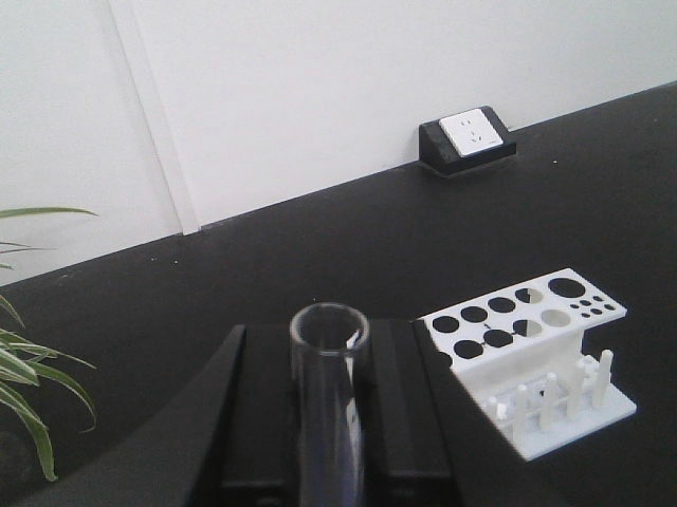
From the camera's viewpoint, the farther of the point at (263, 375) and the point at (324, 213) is the point at (324, 213).
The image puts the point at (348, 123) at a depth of 88 cm.
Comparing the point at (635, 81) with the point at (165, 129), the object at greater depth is the point at (635, 81).
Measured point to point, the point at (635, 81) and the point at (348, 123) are 67 cm apart.
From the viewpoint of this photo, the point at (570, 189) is 81 cm away.
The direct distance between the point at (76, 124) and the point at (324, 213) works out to 38 cm.
